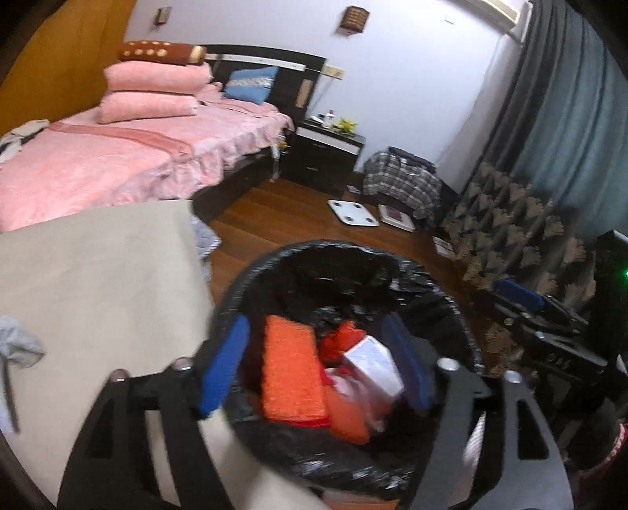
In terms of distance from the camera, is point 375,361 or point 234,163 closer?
point 375,361

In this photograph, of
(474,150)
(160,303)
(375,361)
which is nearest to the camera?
(160,303)

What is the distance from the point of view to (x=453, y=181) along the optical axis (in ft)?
5.92

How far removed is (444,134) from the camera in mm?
1623

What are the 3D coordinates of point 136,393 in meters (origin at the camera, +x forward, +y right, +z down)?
(0.052, -0.058, 0.044)

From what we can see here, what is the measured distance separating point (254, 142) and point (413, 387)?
1432 mm

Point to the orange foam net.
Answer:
(291, 377)

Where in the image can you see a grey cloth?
(20, 345)

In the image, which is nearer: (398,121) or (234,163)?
(234,163)

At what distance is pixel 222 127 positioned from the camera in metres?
1.01

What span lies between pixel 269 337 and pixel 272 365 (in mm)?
34

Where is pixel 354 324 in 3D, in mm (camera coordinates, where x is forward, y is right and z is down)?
(358, 58, 102)

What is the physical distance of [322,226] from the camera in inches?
55.56

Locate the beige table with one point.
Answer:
[98,275]

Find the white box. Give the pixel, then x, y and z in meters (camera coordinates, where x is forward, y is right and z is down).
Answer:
[373,369], at (0.306, 0.080, 0.156)

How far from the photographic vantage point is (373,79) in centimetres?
151.2

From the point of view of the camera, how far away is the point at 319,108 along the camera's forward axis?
172.7cm

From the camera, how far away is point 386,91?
154.5cm

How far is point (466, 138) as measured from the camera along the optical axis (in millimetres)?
1576

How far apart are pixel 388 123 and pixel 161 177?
1.73 m

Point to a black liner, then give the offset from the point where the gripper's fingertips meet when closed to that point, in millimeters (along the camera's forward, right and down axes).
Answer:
(314, 248), offset (211, -2, -48)

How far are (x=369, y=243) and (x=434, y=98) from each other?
1.38 metres
